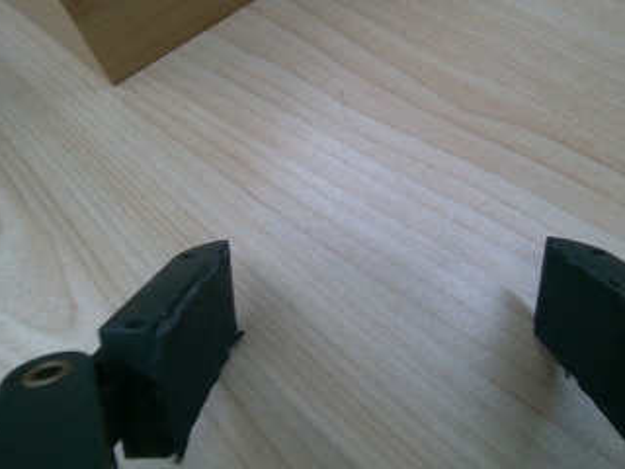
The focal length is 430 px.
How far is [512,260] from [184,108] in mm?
111

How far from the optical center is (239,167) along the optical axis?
0.128 meters

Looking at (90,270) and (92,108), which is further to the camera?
(92,108)

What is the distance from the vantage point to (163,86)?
0.147 metres

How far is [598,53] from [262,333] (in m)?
0.149

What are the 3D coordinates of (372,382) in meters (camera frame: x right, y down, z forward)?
(0.014, 0.033, 0.095)

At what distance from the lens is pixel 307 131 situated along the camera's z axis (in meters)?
0.133

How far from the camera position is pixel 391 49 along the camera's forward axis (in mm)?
150

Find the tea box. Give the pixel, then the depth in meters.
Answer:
[135, 30], 0.143 meters

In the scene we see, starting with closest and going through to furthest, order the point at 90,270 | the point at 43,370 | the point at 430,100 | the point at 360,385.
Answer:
the point at 43,370 < the point at 360,385 < the point at 90,270 < the point at 430,100

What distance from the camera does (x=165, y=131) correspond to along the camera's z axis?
0.137 metres

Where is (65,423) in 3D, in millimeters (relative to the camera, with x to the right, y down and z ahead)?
(-28, 21, 50)

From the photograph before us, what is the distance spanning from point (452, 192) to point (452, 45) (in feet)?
0.212

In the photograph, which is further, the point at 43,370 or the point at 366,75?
the point at 366,75

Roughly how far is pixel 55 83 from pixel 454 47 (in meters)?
0.139

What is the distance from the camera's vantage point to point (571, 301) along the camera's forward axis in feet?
0.239

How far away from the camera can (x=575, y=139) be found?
0.124 m

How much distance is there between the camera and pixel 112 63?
0.472ft
